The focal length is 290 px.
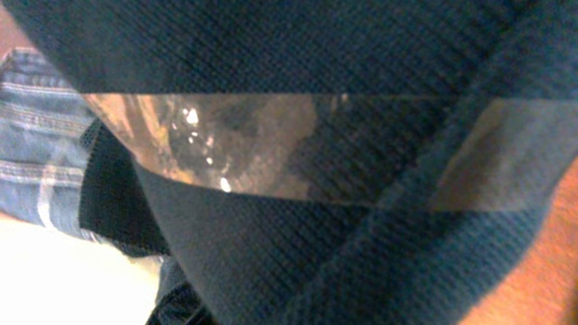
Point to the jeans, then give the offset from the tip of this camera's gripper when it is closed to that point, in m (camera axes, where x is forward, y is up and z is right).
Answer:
(32,135), offset (0.150, 0.056, -0.214)

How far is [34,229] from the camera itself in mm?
269

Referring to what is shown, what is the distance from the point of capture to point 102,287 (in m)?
0.249

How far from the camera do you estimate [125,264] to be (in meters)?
0.250

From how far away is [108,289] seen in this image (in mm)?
247

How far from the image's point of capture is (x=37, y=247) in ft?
0.866

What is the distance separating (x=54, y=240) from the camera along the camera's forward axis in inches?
10.40

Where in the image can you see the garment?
(343, 54)

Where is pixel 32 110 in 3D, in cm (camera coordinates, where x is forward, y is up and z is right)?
(25.0, 4.4, -21.8)

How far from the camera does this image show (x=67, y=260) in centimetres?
25.8

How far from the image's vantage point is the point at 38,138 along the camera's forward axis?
0.244m

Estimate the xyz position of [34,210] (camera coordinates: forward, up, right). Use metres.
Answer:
(0.243, -0.041, -0.211)
